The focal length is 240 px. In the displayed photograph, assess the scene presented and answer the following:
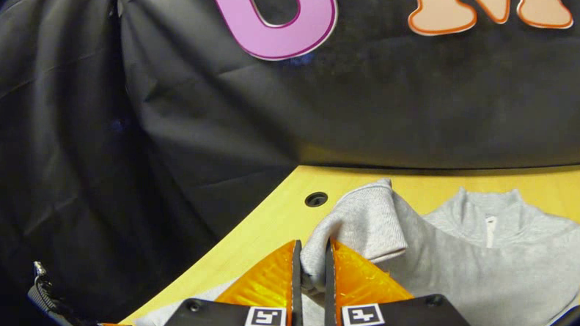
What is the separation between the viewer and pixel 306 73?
40.7cm

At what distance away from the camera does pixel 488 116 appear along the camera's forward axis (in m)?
0.29

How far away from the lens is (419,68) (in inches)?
12.60

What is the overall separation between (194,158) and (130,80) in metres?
0.34

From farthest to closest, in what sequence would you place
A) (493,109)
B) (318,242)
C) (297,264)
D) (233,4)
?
1. (233,4)
2. (493,109)
3. (318,242)
4. (297,264)

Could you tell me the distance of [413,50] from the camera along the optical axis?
30.5 cm

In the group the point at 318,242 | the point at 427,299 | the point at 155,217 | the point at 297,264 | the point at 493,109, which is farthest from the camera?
the point at 155,217

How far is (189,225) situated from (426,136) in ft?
2.46

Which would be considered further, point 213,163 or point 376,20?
point 213,163

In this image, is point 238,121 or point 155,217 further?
point 155,217

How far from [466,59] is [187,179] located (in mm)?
743

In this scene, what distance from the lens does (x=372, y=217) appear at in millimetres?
153

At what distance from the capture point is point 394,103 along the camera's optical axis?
382mm

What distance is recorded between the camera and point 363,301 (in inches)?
2.93

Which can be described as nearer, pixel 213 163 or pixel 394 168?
pixel 394 168

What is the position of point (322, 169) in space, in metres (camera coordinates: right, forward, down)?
(0.081, 0.579, 0.019)

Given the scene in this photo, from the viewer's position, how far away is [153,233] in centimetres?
63.0

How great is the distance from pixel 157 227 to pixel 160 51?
23.18 inches

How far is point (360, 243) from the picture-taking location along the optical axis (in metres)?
0.14

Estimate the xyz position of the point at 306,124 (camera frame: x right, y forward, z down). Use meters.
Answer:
(0.034, 0.489, -0.093)

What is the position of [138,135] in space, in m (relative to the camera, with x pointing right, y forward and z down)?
(-0.469, 0.611, -0.081)

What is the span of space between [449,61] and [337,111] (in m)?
0.24

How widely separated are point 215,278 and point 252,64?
19.14 inches
